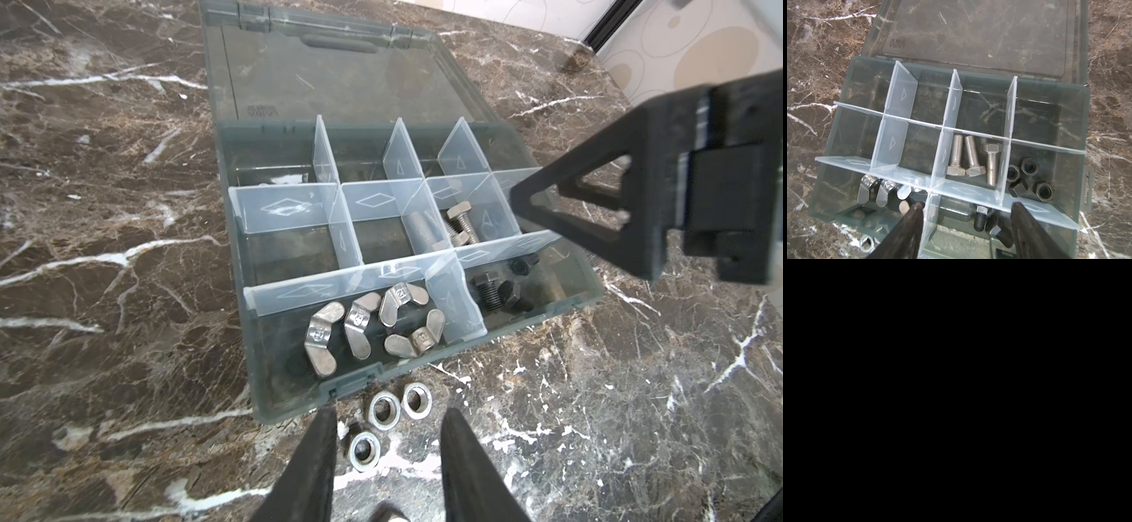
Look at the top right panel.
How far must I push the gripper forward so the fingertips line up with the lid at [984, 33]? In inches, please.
8.1 in

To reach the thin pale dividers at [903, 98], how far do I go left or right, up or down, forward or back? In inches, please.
Left 3.3 in; up 1.2 in; forward 5.3 in

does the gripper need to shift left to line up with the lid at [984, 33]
No

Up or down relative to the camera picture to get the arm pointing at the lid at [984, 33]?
Up

